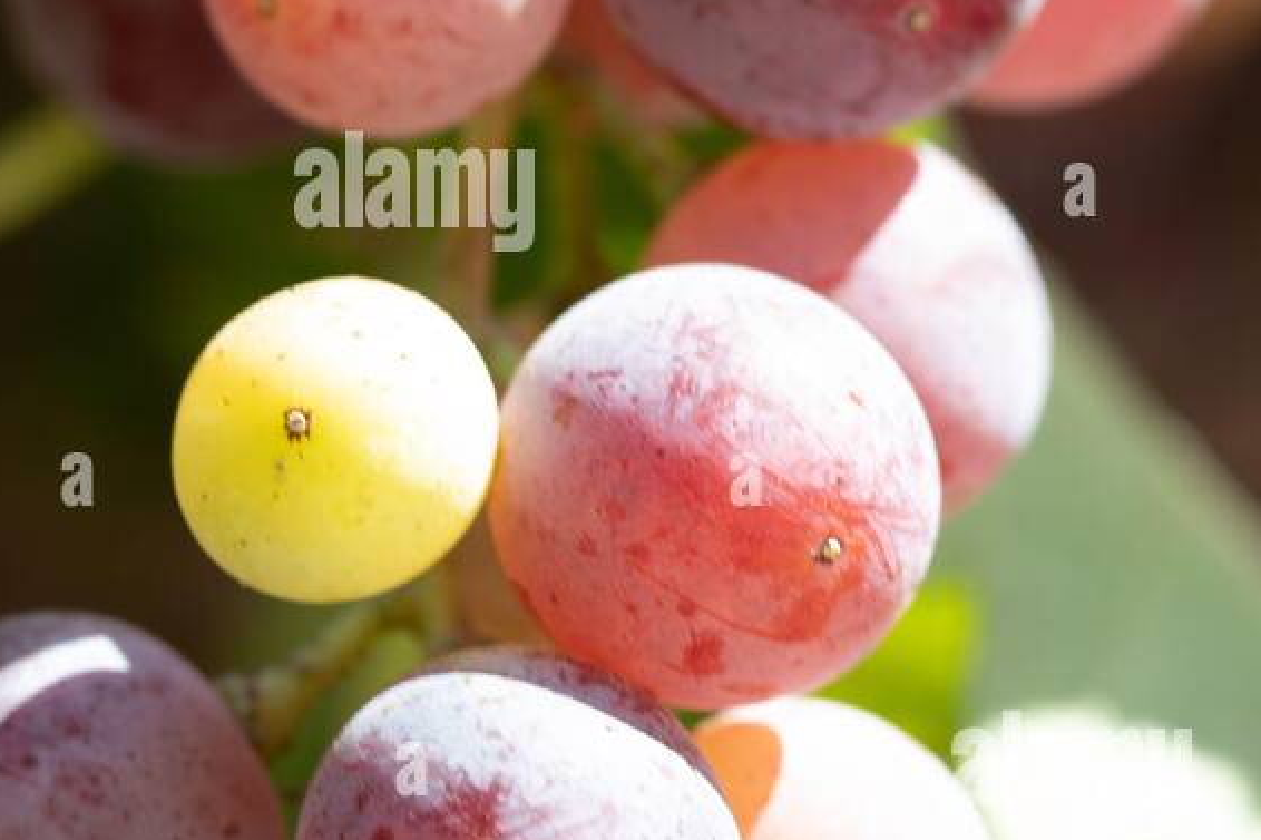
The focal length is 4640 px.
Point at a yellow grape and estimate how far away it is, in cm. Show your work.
Position in the image: (333, 440)
Edges: (217, 564), (451, 319)
Apparent size = √((451 − 217)² + (564 − 319)²) = 339 px
Real size ≈ 1.2 cm
Depth = focal length × real size ÷ apparent size = 4640 × 1.2 ÷ 339 = 16.4 cm
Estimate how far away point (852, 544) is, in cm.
16.9
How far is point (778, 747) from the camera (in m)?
0.180
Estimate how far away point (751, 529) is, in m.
0.168
